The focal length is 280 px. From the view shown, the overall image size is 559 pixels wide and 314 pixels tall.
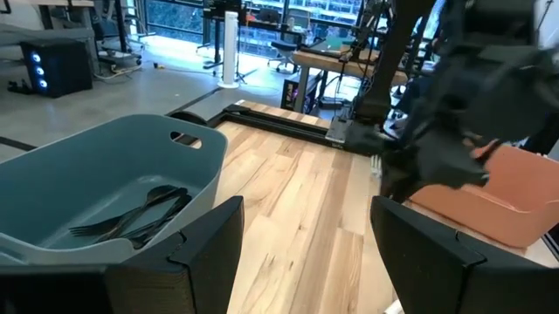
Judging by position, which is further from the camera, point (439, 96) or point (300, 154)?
point (300, 154)

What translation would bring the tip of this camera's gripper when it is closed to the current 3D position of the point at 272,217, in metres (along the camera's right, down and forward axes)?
(-0.027, 0.076, 0.354)

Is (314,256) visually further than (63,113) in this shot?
No

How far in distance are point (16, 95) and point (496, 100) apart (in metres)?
3.523

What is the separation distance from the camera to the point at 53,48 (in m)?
2.495

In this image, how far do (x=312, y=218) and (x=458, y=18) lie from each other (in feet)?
1.100

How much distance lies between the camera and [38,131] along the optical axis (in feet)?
6.851

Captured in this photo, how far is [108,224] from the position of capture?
1.293 ft

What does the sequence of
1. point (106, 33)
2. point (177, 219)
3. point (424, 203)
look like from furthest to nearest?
point (106, 33) > point (424, 203) > point (177, 219)

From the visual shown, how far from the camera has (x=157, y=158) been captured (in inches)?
19.16

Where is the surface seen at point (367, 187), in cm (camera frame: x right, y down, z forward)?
(17.5, 5.6, 58.1)

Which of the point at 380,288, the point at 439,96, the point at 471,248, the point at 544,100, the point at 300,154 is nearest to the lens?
the point at 471,248

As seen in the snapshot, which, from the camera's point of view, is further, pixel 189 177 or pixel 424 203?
pixel 424 203

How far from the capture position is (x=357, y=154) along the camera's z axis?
2.307 feet

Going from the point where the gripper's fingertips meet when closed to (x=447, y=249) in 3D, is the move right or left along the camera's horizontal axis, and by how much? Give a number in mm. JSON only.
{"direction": "right", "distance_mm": 28}

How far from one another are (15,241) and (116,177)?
0.768 feet

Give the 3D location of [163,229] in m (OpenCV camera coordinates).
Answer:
(-0.132, 0.078, 0.312)

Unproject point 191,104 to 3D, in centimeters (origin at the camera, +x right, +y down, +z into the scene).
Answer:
(-94.6, -57.9, 294.5)

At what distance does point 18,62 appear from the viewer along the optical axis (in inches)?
104.40

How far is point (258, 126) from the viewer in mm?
763

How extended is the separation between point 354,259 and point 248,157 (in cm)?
31.6

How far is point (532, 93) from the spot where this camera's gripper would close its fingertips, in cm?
23.7

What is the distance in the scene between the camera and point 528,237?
0.452 meters

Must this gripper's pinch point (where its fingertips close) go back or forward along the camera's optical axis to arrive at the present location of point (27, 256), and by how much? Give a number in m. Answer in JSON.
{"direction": "forward", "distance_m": 0.120}

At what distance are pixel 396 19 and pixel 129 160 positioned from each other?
53.1cm

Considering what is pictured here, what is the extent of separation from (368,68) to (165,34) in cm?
434.1

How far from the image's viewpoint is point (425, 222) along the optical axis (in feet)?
0.263
